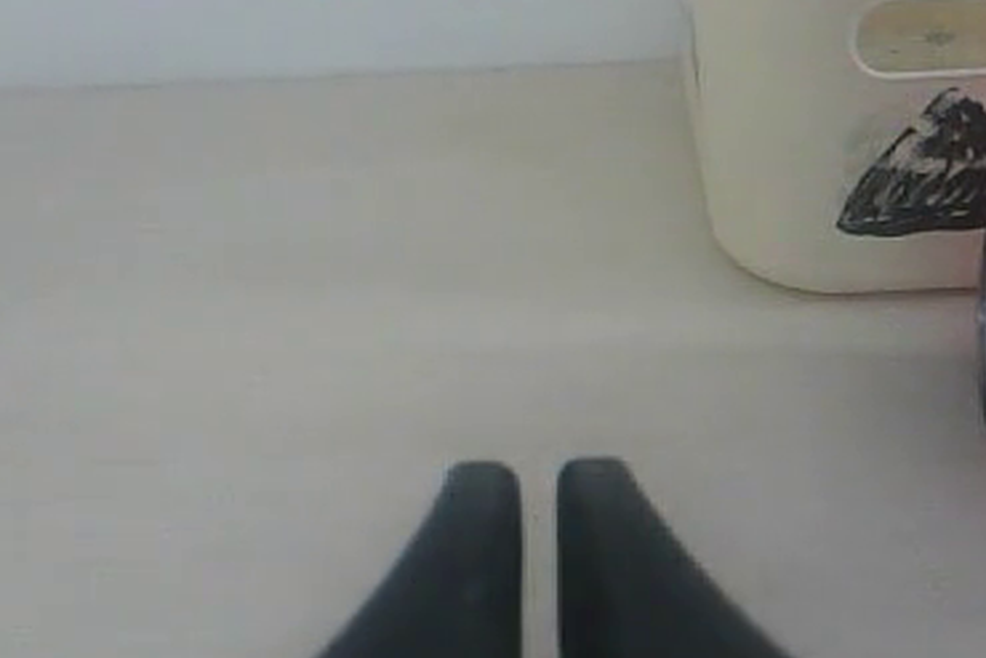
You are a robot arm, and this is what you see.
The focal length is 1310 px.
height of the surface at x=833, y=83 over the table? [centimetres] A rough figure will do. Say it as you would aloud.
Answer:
nine centimetres
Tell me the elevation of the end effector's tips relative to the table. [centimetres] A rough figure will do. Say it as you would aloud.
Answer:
eighteen centimetres
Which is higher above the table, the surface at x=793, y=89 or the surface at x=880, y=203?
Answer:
the surface at x=793, y=89
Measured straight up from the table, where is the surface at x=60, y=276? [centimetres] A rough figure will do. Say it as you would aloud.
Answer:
zero centimetres
